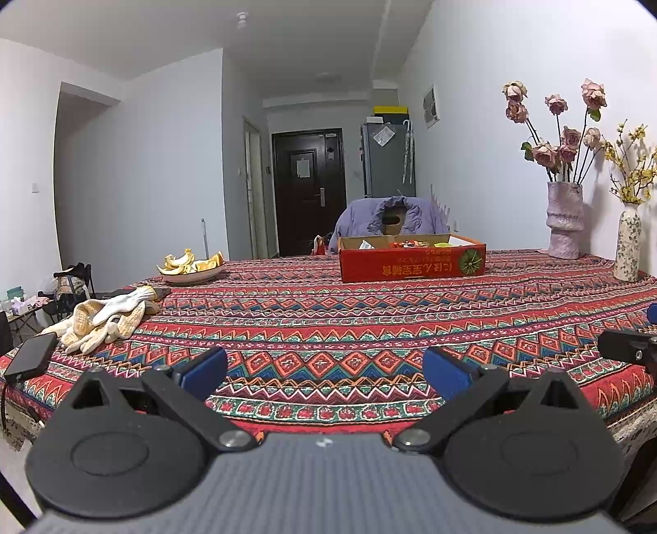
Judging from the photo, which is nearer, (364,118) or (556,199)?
(556,199)

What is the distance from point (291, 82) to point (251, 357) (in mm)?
4454

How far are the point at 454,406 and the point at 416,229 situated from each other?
147.4 centimetres

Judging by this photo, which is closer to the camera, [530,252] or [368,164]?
[530,252]

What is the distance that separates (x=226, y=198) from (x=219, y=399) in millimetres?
2958

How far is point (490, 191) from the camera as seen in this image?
4.912 ft

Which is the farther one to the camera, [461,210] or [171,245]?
[171,245]

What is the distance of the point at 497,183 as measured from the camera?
1398 millimetres

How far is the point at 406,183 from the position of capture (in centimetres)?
318.9

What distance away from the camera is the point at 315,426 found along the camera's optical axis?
0.715ft

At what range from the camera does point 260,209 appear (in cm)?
429.7

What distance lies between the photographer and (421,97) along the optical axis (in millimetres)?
2480

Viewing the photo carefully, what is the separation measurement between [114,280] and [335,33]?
3.73 metres

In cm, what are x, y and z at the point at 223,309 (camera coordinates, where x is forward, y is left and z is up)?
(50.1, 17.5, -6.0)

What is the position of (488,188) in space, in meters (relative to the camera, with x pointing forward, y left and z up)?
(1.519, -0.909, 0.482)

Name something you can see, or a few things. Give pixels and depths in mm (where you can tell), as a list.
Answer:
- red cardboard box (413, 263): 621 mm
- phone (31, 355)

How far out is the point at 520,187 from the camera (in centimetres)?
117.4

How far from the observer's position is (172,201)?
2.85 meters
